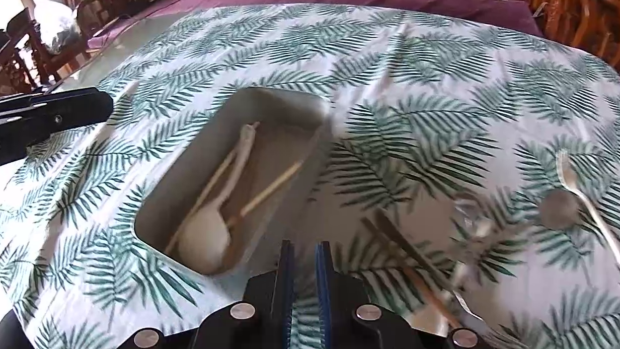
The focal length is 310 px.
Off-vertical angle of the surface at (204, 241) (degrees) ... 71
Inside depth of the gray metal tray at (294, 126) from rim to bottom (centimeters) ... 5.1
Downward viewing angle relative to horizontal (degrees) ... 50
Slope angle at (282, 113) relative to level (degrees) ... 79
